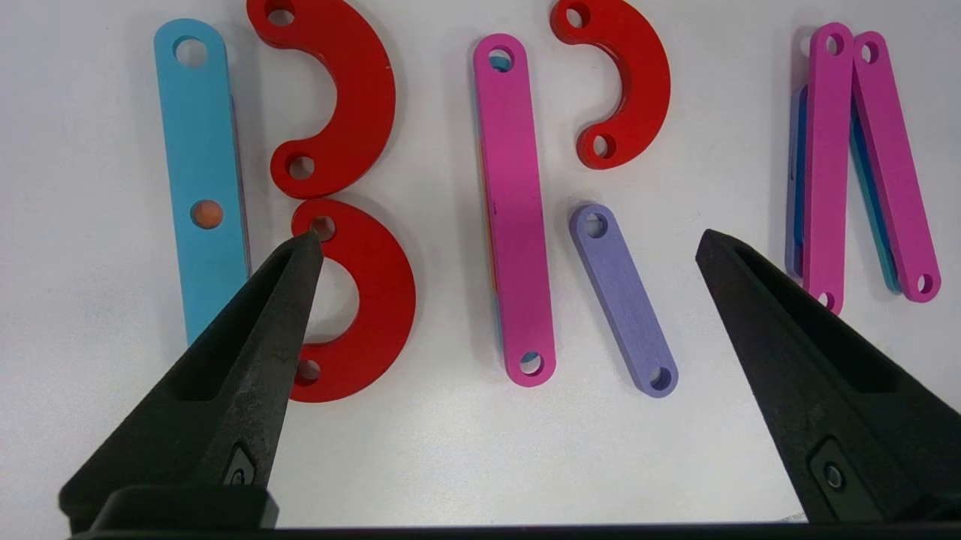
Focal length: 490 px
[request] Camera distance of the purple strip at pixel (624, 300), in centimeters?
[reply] ~19.7 cm
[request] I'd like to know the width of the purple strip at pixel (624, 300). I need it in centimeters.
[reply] ~2.0 cm
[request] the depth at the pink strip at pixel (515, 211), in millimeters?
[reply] ~183 mm
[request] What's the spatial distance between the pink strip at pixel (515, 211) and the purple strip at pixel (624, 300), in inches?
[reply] ~2.3 in
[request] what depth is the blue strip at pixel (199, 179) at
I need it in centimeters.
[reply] ~15.3 cm
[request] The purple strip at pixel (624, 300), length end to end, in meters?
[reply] ~0.088 m
